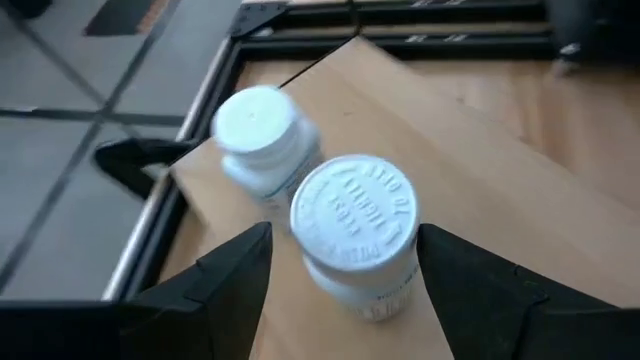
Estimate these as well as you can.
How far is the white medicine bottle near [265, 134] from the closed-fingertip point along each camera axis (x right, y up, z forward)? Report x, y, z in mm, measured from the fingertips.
-35, 40, 34
